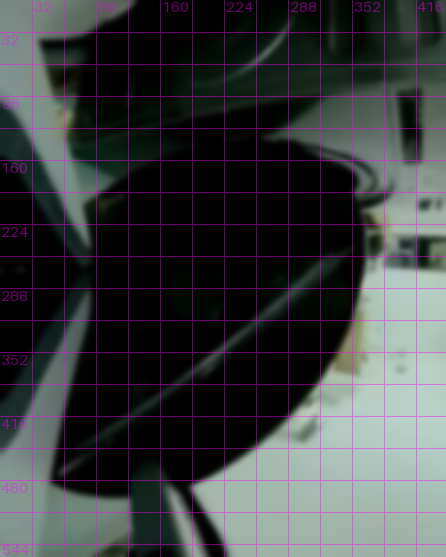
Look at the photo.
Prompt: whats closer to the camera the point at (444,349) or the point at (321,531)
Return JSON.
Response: {"value": "point at (321,531)"}

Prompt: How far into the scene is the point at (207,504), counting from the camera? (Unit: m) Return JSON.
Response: {"value_m": 1.21}

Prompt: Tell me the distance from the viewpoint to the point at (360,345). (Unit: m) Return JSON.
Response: {"value_m": 2.75}

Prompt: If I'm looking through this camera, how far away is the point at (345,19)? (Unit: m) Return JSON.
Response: {"value_m": 0.32}

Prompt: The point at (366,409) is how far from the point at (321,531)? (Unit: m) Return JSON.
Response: {"value_m": 1.42}

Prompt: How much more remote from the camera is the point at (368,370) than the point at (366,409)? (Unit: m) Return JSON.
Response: {"value_m": 0.91}

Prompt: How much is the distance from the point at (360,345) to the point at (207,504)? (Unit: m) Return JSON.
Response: {"value_m": 2.08}

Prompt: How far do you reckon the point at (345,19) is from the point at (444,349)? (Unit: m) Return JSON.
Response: {"value_m": 5.46}

